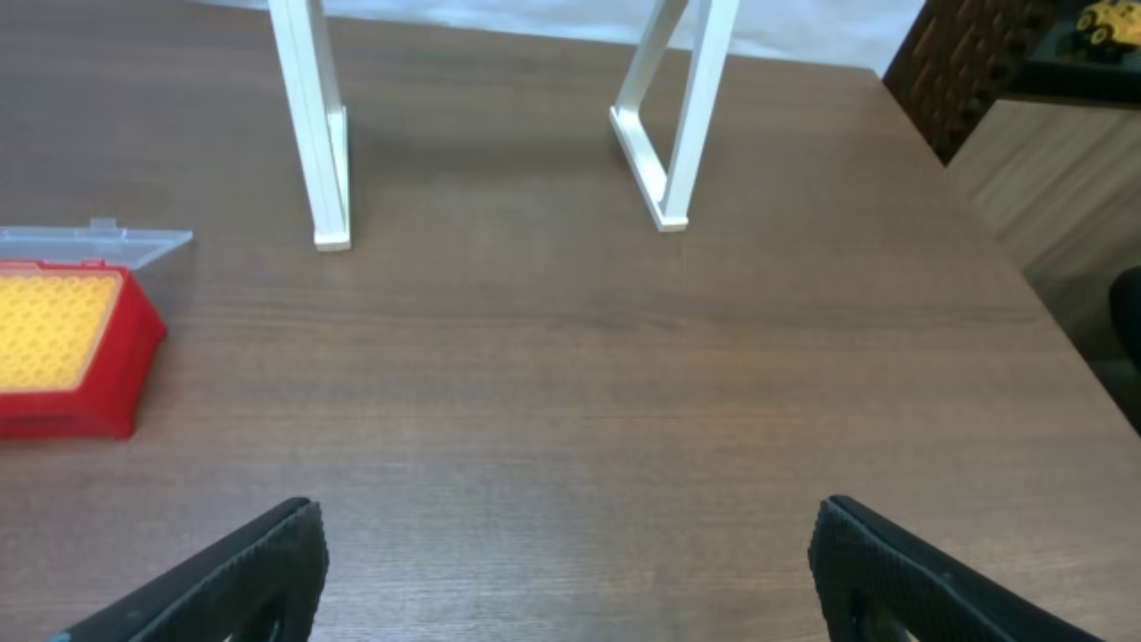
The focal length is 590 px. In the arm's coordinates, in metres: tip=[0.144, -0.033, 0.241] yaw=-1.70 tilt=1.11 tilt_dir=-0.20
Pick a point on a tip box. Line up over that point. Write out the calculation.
Tip box: pixel (63, 348)
Where the gripper would land: below the image
Error right in the image: about -0.243 m
Error up in the image: about 0.126 m
Image right, in the arm's axes = (cos(yaw), sin(yaw)) = (cos(-1.70), sin(-1.70)) = (-0.129, -0.992)
Image up, in the arm's axes = (-sin(yaw), cos(yaw)) = (0.992, -0.129)
Move = error right * image right + error up * image up = -0.243 * (-0.129, -0.992) + 0.126 * (0.992, -0.129) = (0.156, 0.225) m
Goal = tip + move = (0.144, -0.033) + (0.156, 0.225) = (0.300, 0.192) m
Distance to move = sqrt(0.156^2 + 0.225^2) = 0.274 m
Lined up before moving (within 0.02 m)? 0.274 >= 0.02, so no
